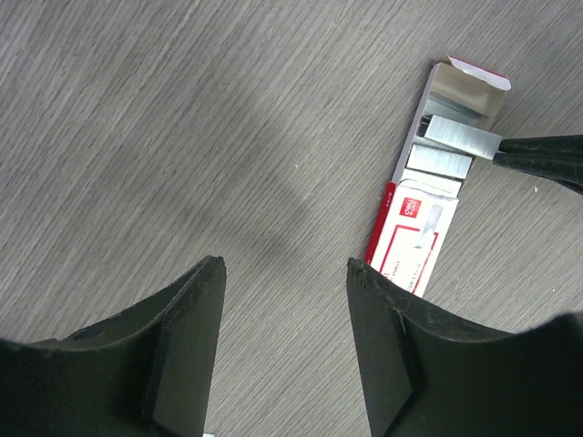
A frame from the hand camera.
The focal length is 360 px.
the spot at 198,194 depth - 179 mm
true distance the spot at 93,194 to the spot at 120,260 - 36 mm
depth to the spot at 491,105 - 184 mm
camera range to the spot at 407,273 - 201 mm
distance camera to the spot at 93,194 - 171 mm
